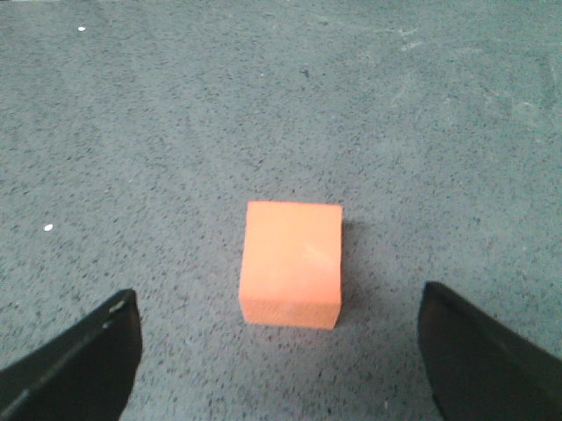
How distant is the orange cube from the gripper fingertips? Round it. Tell me briefly. Answer: Around 0.14 m to the orange cube.
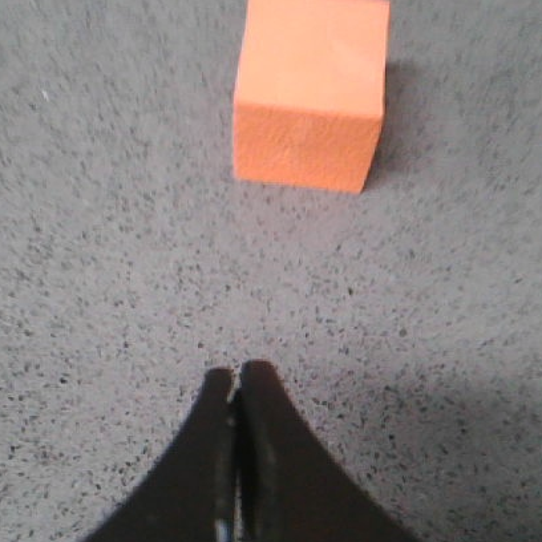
How distant is the orange cube from the gripper fingertips? Round it. Tell me briefly. Answer: Around 0.16 m to the orange cube.
